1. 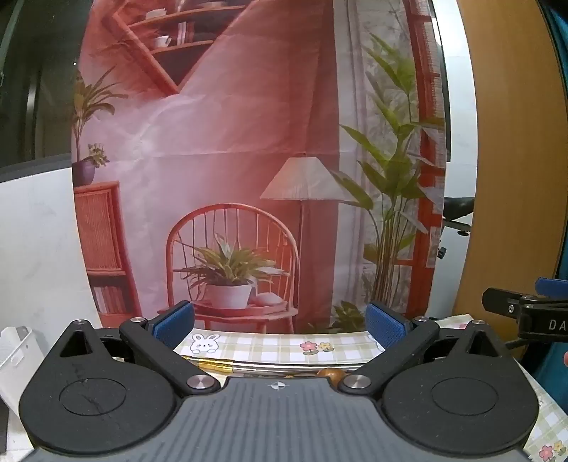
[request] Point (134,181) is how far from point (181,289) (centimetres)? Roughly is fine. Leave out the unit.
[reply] 35
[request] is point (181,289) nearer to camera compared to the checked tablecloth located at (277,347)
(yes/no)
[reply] no
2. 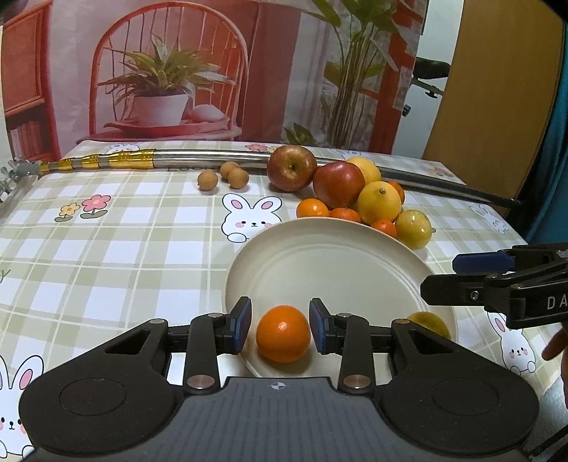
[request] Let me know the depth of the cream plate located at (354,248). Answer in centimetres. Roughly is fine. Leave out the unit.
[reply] 25
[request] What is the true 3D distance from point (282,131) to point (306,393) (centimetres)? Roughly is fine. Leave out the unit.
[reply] 68
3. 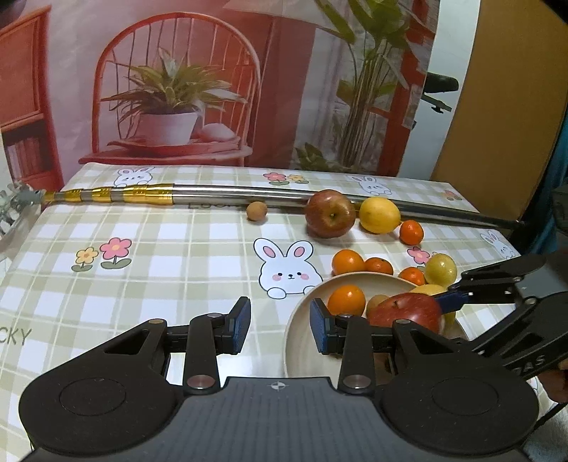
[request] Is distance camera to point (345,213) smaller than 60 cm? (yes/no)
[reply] yes
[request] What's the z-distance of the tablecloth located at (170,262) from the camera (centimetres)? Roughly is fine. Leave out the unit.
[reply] 26
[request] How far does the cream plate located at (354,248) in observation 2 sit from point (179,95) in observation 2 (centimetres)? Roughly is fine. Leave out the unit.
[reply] 54
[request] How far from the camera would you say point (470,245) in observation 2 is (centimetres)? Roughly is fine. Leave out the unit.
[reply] 30
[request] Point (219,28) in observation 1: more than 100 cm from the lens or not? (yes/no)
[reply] no
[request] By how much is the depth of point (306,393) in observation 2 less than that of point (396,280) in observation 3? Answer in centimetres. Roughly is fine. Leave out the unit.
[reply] 19
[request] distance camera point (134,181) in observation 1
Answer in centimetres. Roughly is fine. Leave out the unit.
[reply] 65
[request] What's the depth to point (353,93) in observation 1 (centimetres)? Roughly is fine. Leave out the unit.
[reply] 62
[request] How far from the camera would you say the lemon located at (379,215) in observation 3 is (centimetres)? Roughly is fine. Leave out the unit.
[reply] 33
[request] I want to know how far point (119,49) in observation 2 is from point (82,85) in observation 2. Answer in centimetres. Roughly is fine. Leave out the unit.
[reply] 12
